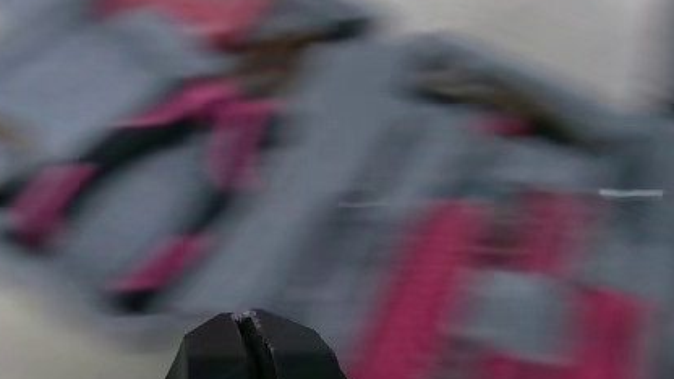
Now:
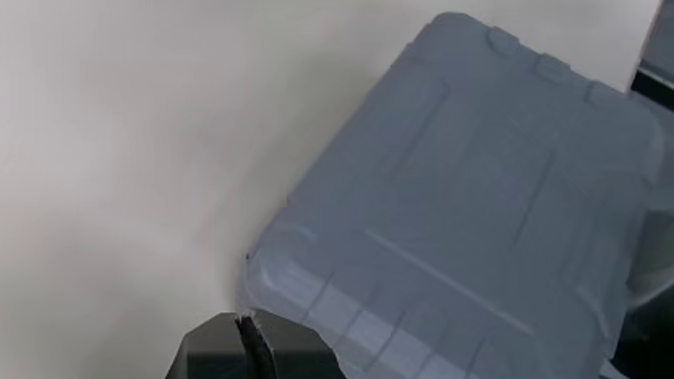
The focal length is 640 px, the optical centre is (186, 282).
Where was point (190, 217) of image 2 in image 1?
hidden
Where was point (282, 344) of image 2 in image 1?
on the gripper
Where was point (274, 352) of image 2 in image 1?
on the gripper
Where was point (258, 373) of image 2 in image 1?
on the gripper
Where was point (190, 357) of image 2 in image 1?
on the gripper
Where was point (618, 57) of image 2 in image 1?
out of view
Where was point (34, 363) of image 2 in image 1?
out of view
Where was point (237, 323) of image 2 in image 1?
on the gripper
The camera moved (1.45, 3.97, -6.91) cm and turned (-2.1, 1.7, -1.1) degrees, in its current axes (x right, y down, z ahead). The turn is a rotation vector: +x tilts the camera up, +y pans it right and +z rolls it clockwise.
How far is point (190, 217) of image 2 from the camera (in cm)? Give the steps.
Match in image 1: hidden, so can't triangulate
Depth ~ 24.9 cm
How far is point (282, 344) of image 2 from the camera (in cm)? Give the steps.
Match in image 1: it moves with the camera, so can't triangulate
Depth ~ 7.6 cm
